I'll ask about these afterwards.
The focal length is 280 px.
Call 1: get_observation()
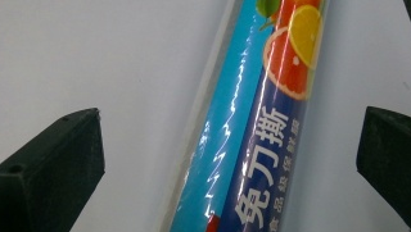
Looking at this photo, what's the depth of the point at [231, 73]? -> 13.6cm
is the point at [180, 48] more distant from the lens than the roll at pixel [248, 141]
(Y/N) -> Y
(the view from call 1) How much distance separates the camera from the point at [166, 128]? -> 19.2cm
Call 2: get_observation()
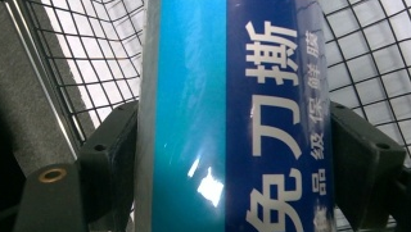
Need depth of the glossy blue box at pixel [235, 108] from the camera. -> 5.6cm
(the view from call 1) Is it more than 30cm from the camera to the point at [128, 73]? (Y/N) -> N
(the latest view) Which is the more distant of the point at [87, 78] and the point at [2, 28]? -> the point at [2, 28]
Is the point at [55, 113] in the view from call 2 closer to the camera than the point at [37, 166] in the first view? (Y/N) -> N
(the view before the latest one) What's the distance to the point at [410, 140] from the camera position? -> 7.5cm
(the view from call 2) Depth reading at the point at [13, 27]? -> 105.6cm
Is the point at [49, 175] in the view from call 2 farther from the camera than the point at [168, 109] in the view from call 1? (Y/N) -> N
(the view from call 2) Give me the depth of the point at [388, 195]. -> 7.0cm
